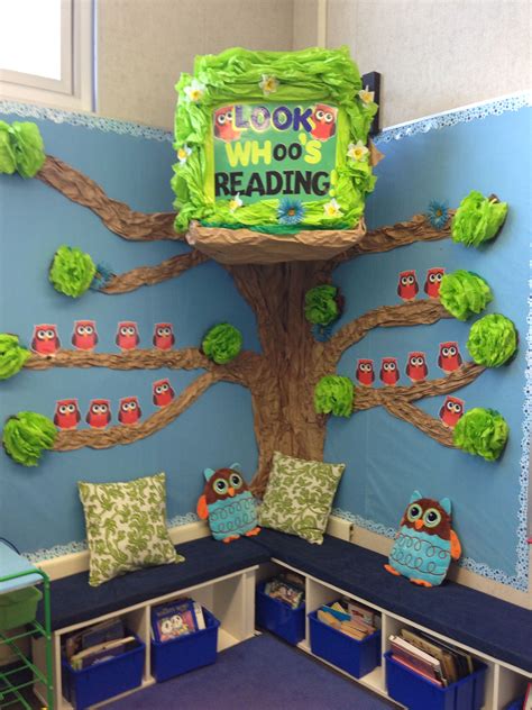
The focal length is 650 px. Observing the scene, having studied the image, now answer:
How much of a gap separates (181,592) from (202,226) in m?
1.60

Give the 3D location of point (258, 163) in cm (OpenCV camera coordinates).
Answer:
(-3, -80, 271)

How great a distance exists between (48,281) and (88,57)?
1.04 metres

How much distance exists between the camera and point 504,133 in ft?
8.64

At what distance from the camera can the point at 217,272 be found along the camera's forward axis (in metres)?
3.40

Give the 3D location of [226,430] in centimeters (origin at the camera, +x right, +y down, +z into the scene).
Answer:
(-21, 40, 349)

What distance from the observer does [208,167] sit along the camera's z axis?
2719 mm

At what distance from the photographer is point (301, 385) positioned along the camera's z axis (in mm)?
3592

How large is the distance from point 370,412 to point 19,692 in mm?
1974

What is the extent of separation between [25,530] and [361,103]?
2.31m

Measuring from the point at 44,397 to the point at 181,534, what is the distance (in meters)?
1.01

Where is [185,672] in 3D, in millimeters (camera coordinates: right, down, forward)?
(-356, 1407, 2898)

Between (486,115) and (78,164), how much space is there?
176 centimetres

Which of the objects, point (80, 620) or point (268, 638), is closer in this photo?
point (80, 620)

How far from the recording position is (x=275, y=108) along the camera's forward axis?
2.69 meters

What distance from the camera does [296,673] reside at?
2902 mm

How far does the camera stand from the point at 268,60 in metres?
2.67

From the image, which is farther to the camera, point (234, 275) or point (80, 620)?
point (234, 275)

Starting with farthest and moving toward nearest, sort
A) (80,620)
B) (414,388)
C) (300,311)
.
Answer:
(300,311) → (414,388) → (80,620)

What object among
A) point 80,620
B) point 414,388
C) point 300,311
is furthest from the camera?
point 300,311

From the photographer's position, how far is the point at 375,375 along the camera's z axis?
127 inches

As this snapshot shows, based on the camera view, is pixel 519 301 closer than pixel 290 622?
Yes

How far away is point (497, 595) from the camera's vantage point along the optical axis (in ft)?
8.95
